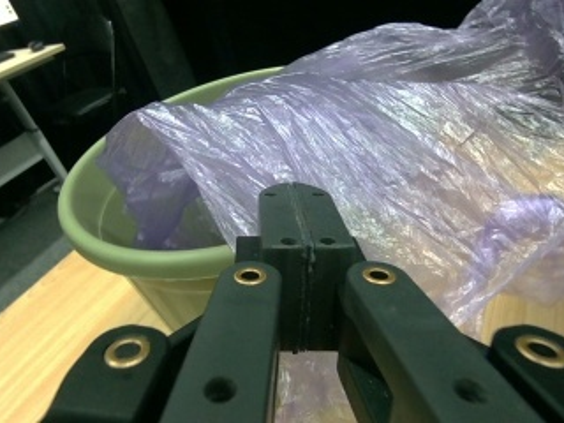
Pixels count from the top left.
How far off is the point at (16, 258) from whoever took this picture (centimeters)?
I'd estimate 165.5 centimeters.

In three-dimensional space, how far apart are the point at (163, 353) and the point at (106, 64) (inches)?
94.3 inches or so.

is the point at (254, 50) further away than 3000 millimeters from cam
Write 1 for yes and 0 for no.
0

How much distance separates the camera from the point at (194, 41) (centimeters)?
142.2 centimeters or so.

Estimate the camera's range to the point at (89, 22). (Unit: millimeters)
It's about 1901 millimeters away.

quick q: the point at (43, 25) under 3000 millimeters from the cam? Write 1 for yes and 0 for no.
1

